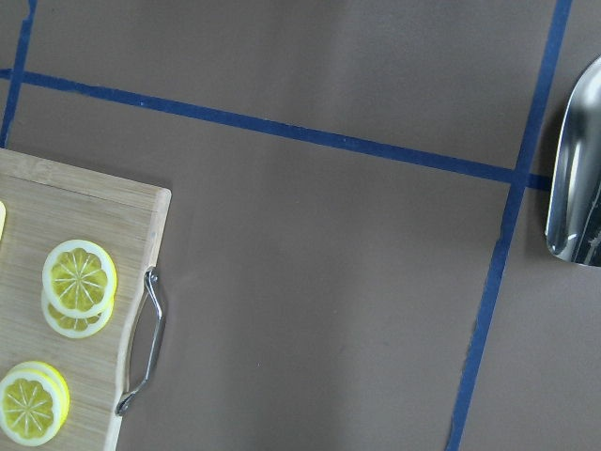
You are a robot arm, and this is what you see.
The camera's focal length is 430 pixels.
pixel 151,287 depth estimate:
33 cm
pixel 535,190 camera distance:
30 cm
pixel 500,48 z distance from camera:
30 cm
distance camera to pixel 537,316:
31 cm
